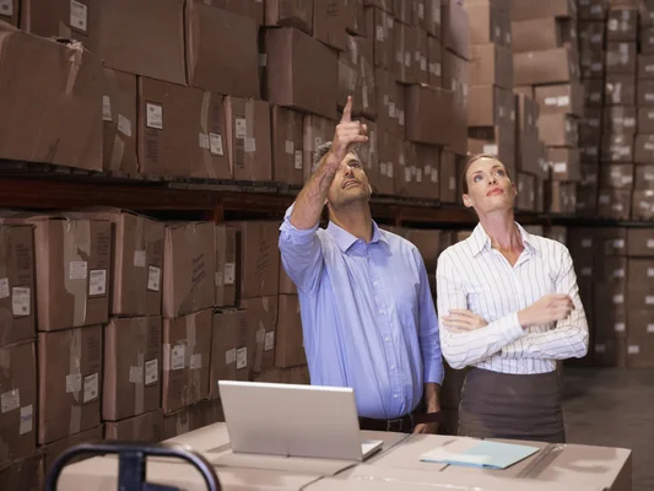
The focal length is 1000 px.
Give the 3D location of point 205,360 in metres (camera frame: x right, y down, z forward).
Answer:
(-0.50, 0.47, 4.12)

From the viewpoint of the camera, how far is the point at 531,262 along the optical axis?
3.17 metres

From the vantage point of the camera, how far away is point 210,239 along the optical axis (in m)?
4.16

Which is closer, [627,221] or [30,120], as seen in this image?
[30,120]

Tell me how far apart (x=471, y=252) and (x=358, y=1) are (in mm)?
2930

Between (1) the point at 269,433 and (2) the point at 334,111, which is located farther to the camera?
(2) the point at 334,111

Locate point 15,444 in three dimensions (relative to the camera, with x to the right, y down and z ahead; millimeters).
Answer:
(-922, 590, 2961)

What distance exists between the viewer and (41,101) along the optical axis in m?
2.96

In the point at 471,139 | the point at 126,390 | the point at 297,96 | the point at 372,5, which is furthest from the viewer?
the point at 471,139

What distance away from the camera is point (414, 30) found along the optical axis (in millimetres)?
6599

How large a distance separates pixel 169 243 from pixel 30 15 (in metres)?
1.06

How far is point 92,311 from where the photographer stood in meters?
3.35

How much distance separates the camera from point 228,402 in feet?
7.83

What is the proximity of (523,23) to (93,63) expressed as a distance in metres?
7.11

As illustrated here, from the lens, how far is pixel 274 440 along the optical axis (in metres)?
2.43

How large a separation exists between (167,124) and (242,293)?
0.94m

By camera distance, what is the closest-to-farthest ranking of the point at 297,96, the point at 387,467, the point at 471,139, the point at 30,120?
the point at 387,467, the point at 30,120, the point at 297,96, the point at 471,139

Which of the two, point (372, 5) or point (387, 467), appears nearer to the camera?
point (387, 467)

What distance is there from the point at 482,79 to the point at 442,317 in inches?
200

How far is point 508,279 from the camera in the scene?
3.16 meters

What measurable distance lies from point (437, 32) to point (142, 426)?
4.25 metres

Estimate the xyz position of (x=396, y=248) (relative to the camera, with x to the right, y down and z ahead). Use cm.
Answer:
(24, 1, 345)

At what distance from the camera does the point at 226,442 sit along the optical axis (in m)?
2.64
